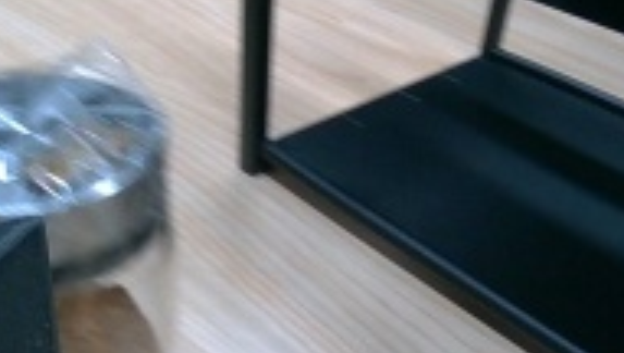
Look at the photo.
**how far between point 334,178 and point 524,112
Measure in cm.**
10

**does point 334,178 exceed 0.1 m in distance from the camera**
Yes.

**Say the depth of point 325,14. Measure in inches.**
16

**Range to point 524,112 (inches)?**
12

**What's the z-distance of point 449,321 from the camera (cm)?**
20

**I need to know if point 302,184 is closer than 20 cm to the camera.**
No.

